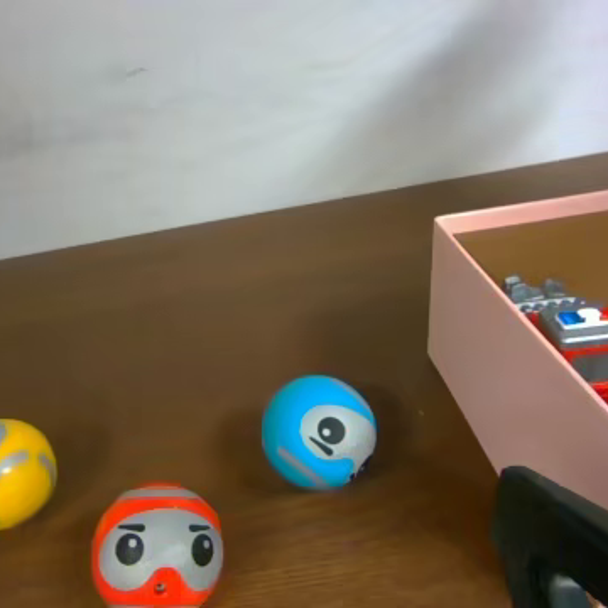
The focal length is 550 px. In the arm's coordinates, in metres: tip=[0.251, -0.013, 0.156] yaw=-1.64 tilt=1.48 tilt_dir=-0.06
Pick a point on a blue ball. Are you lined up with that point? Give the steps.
Blue ball: at (320, 428)
Spot straight below the gripper: below the picture
Error right in the picture ≈ 0.024 m
Error up in the picture ≈ 0.130 m
Picture right, in the arm's axes = (cos(yaw), sin(yaw)) = (cos(-1.64), sin(-1.64)) = (-0.069, -0.998)
Picture up, in the arm's axes = (-sin(yaw), cos(yaw)) = (0.998, -0.069)
Move = error right × picture right + error up × picture up = 0.024 × (-0.069, -0.998) + 0.130 × (0.998, -0.069) = (0.128, -0.033) m
Target = tip + move = (0.251, -0.013) + (0.128, -0.033) = (0.379, -0.046) m
Distance to move = √(0.128² + (-0.033)²) = 0.132 m
Lined up (within 0.02 m)? 0.132 ≥ 0.02, so no
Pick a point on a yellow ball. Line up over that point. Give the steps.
Yellow ball: at (0, 456)
Spot straight below the gripper: below the picture
Error right in the picture ≈ -0.136 m
Error up in the picture ≈ 0.132 m
Picture right, in the arm's axes = (cos(yaw), sin(yaw)) = (cos(-1.64), sin(-1.64)) = (-0.069, -0.998)
Picture up, in the arm's axes = (-sin(yaw), cos(yaw)) = (0.998, -0.069)
Move = error right × picture right + error up × picture up = -0.136 × (-0.069, -0.998) + 0.132 × (0.998, -0.069) = (0.141, 0.127) m
Target = tip + move = (0.251, -0.013) + (0.141, 0.127) = (0.392, 0.114) m
Distance to move = √(0.141² + 0.127²) = 0.190 m
Lined up to begin with (within 0.02 m)? 0.190 ≥ 0.02, so no
